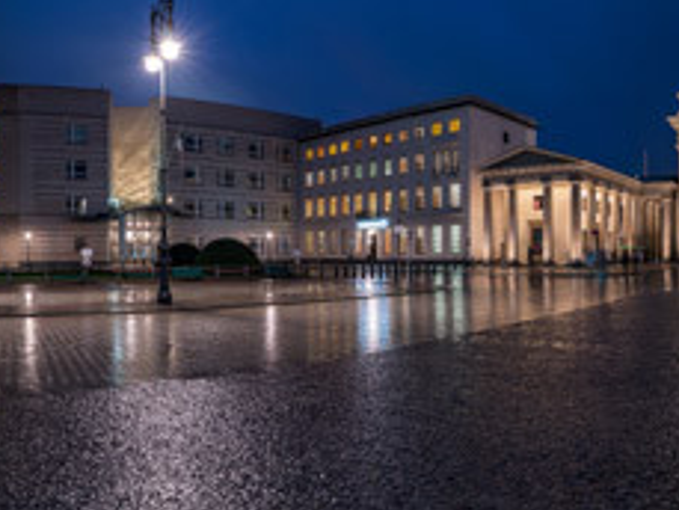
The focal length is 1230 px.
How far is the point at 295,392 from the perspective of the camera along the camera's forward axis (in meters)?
10.4

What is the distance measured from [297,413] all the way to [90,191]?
268 feet

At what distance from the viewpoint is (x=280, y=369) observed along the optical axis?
1250 centimetres

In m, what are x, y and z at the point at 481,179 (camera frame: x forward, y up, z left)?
(78.75, 4.66, -9.09)

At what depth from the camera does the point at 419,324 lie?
745 inches

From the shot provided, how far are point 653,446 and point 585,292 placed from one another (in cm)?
2372

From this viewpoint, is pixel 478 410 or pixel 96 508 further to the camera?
pixel 478 410

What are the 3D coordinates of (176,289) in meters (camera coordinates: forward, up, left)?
(36.20, -0.89, 3.62)

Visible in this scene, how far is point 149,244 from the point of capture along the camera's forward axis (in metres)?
87.2

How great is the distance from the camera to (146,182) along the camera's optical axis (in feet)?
201

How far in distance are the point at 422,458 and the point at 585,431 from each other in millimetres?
1210

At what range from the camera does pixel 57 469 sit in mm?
7385

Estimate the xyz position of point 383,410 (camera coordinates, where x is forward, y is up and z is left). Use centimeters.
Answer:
(906, -109, -39)

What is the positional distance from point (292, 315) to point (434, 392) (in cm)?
1242

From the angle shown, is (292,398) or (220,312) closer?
(292,398)

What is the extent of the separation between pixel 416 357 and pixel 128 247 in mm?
76291

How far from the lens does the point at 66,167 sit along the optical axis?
89.2 meters

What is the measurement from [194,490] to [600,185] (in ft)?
239

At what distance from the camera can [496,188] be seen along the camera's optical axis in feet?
251

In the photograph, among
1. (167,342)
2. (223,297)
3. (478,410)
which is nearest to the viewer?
(478,410)

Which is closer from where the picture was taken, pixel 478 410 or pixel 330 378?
pixel 478 410

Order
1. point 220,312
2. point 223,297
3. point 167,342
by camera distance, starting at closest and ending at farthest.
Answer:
point 167,342
point 220,312
point 223,297

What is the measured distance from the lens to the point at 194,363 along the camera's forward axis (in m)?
13.7
